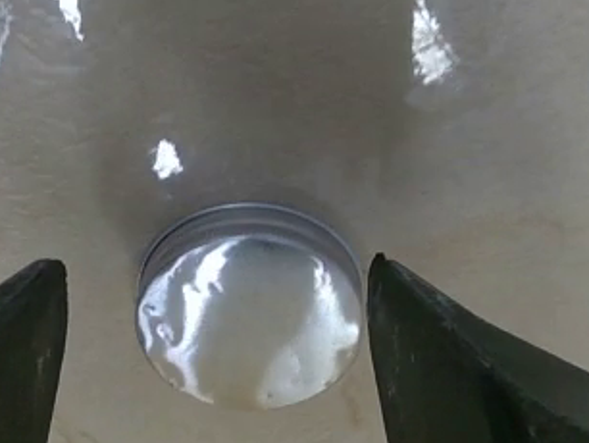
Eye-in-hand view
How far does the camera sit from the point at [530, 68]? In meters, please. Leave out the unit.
0.152
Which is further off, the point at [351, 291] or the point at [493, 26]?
point at [351, 291]
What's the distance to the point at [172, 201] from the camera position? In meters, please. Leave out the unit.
0.167
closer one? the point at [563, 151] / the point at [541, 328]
point at [563, 151]
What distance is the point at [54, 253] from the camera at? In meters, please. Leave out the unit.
0.174
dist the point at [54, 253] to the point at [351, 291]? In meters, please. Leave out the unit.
0.069
